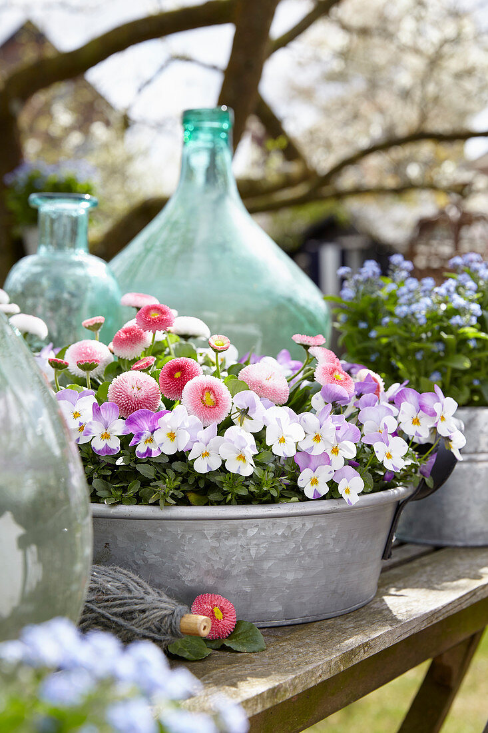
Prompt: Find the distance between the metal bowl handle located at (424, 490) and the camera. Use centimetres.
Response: The depth is 122.4 centimetres.

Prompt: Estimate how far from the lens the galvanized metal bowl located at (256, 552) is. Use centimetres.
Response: It's roughly 107.8 centimetres from the lens.

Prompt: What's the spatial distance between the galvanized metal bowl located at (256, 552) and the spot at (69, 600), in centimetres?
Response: It's about 24.0 centimetres.

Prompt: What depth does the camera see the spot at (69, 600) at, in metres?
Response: Its depth is about 0.892 metres.

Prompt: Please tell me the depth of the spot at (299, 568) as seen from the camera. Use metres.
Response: 1.095 metres, roughly.

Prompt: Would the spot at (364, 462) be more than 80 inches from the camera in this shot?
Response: No

